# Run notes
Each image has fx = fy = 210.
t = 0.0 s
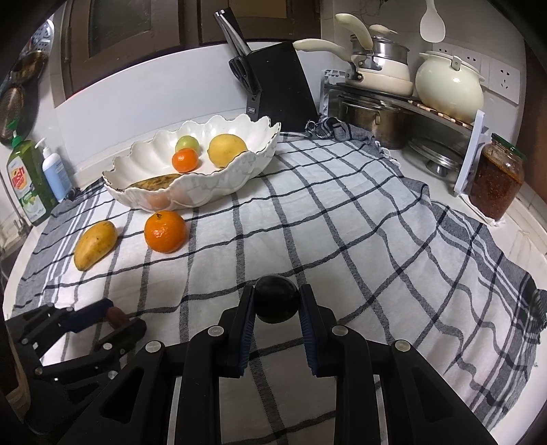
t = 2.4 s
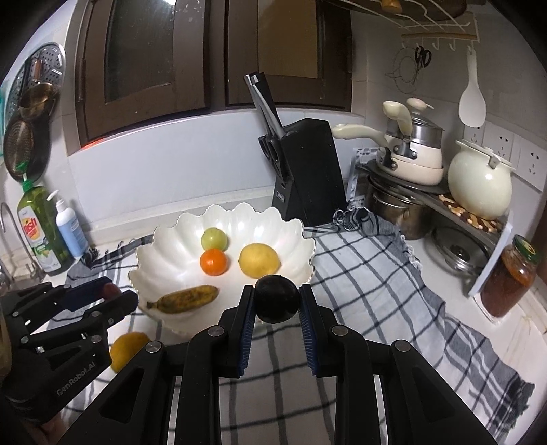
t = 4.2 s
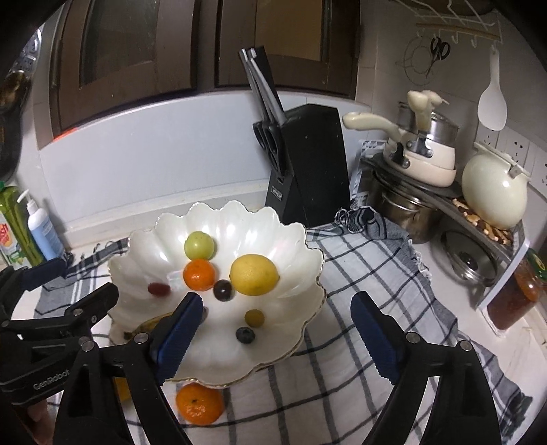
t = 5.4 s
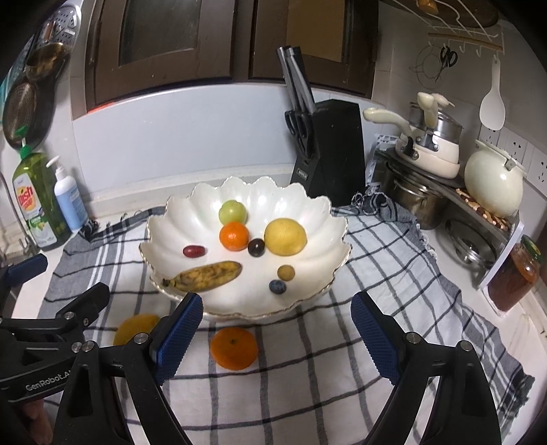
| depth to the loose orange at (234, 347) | 17.6 centimeters |
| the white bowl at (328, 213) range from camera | 32.5 centimeters |
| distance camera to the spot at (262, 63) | 36.6 centimeters |
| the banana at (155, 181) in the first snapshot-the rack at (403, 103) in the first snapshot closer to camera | The banana |
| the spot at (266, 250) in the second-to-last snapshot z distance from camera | 32.4 centimeters |
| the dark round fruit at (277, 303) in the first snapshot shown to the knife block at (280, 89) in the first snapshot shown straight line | 42.4 centimeters |
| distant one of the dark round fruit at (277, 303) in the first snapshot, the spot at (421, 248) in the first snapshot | The spot at (421, 248) in the first snapshot |
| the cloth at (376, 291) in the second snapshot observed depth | 31.3 centimeters |
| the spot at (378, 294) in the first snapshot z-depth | 16.4 centimeters |
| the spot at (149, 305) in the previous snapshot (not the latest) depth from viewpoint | 24.2 centimeters |
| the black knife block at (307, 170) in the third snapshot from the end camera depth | 39.0 centimeters |
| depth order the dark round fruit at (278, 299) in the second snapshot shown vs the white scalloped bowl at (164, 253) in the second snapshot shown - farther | The white scalloped bowl |
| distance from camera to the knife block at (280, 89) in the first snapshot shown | 36.3 centimeters |
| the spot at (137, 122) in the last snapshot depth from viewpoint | 31.5 centimeters |
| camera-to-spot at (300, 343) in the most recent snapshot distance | 21.8 centimeters |
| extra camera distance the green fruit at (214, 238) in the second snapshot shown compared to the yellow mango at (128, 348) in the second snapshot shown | 17.8 centimeters |
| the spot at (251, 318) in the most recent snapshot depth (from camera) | 17.4 centimeters |
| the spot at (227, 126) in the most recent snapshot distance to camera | 39.0 centimeters |
